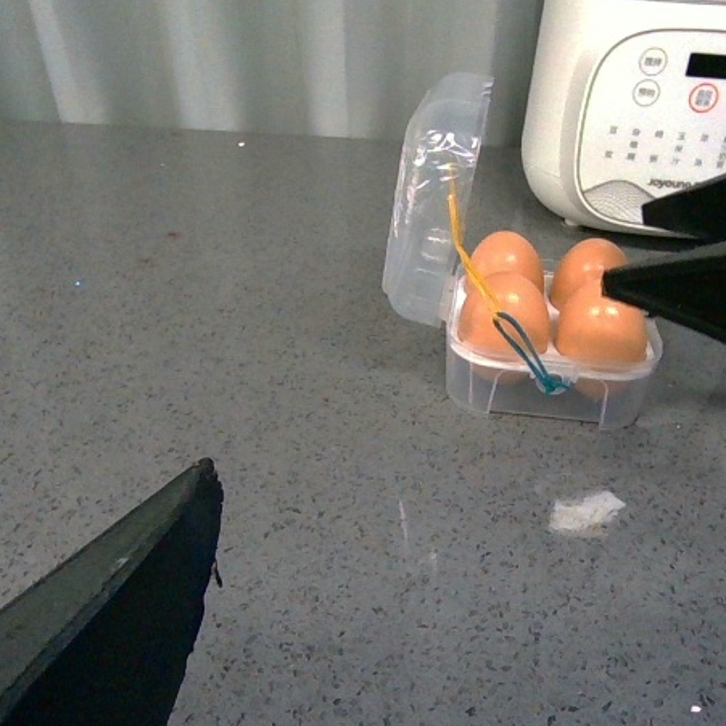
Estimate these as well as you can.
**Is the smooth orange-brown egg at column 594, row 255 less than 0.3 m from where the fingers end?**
yes

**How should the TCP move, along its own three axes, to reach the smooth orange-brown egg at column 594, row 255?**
0.079 m to the right, 0.053 m down, 0.231 m forward

